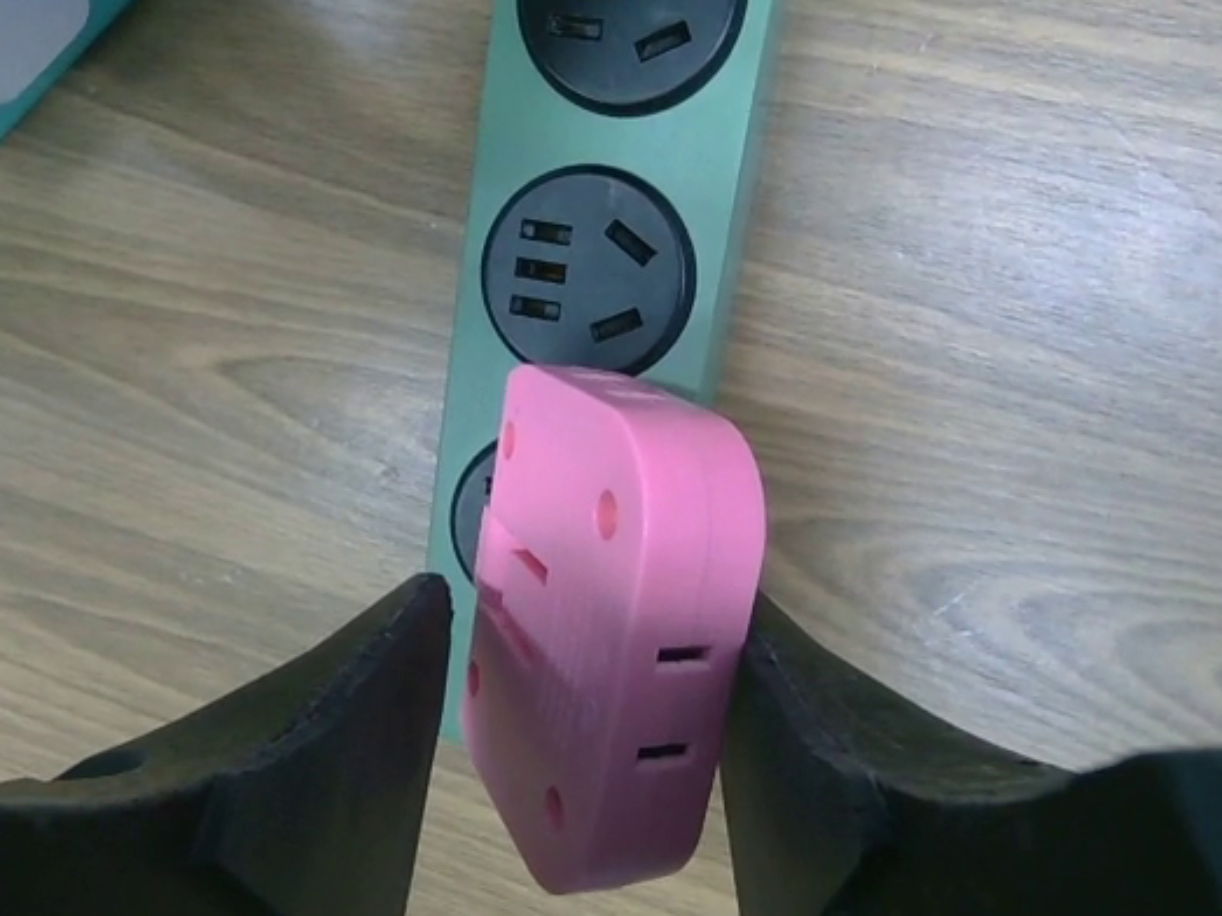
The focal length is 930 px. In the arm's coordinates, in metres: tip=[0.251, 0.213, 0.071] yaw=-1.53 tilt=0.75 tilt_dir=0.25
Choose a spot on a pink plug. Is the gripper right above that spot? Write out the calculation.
Pink plug: at (603, 512)
Where the gripper would land: (575, 590)
Error right in the image ≈ 0.012 m
Error up in the image ≈ 0.020 m
Image right, in the arm's axes = (cos(yaw), sin(yaw)) = (cos(-1.53), sin(-1.53)) = (0.041, -0.999)
Image up, in the arm's axes = (-sin(yaw), cos(yaw)) = (0.999, 0.041)
Move = error right × image right + error up × image up = 0.012 × (0.041, -0.999) + 0.020 × (0.999, 0.041) = (0.020, -0.011) m
Target = tip + move = (0.251, 0.213) + (0.020, -0.011) = (0.271, 0.202) m
Length of the move = √(0.020² + (-0.011)²) = 0.023 m
Lined up (within 0.02 m)? 0.023 ≥ 0.02, so no
